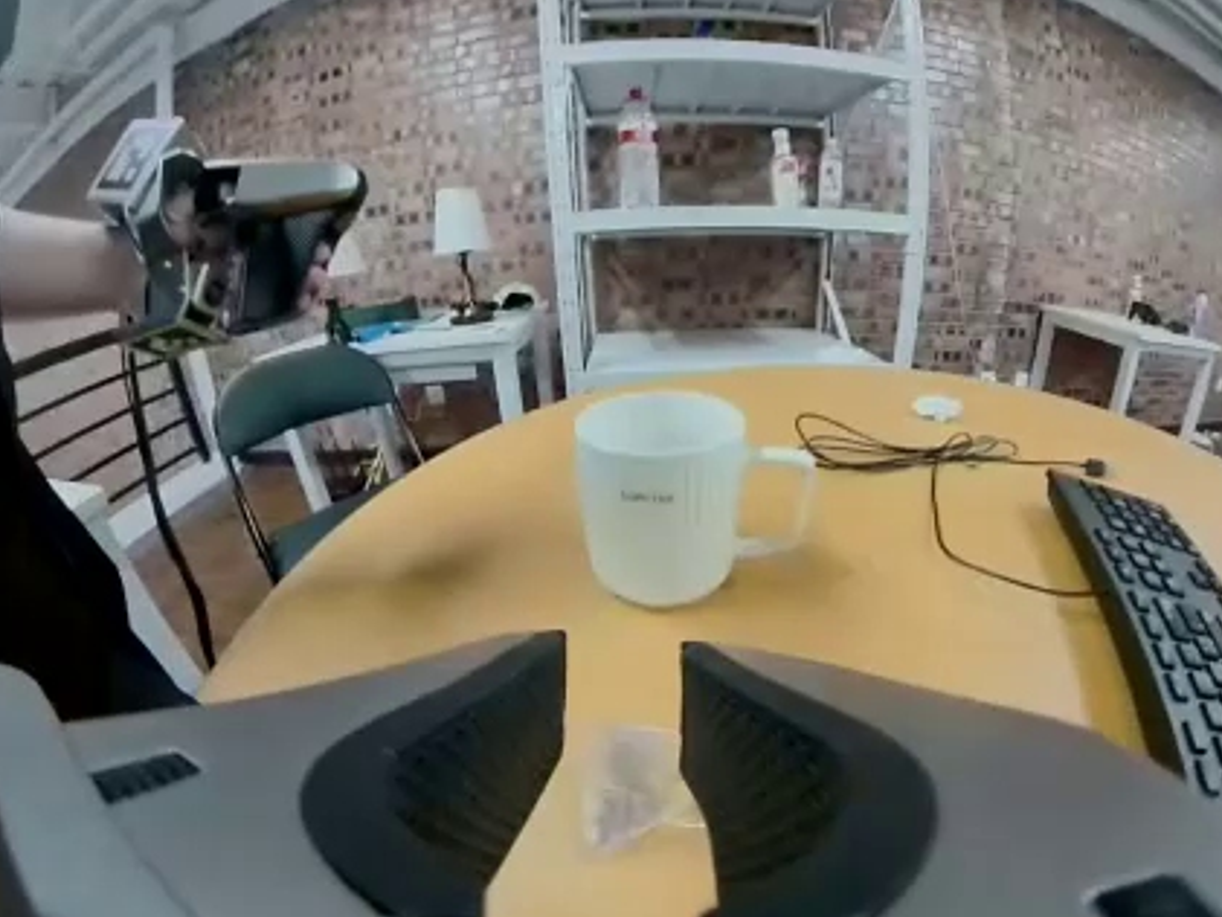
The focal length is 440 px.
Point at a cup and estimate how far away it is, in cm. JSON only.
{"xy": [660, 497], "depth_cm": 19.8}
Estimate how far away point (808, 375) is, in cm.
62.1
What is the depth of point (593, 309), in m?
1.60
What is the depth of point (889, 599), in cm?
21.6
